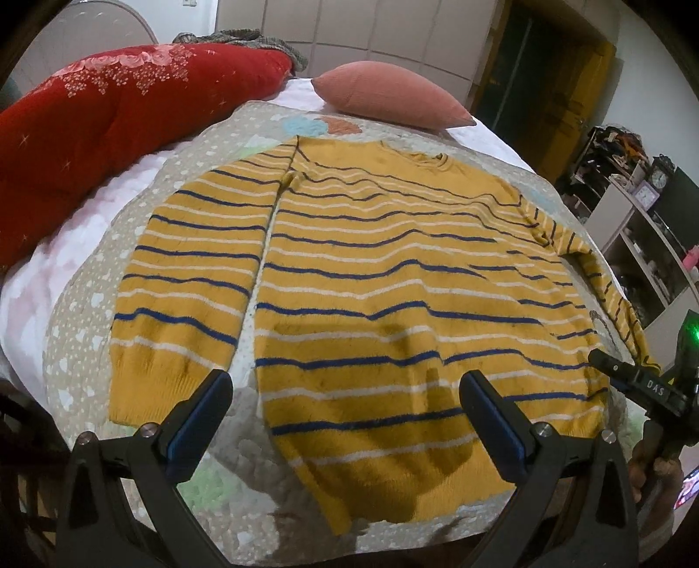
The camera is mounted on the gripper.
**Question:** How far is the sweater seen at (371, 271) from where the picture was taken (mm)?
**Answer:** 222 mm or so.

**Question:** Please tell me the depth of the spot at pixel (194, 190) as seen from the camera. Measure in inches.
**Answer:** 9.8 in or so.

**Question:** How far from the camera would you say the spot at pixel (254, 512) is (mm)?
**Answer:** 116 mm.

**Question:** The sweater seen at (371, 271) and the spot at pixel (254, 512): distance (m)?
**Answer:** Around 0.201 m.

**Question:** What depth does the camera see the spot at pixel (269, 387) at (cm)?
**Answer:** About 14.7 cm from the camera.

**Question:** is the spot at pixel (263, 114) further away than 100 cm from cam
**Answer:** No.

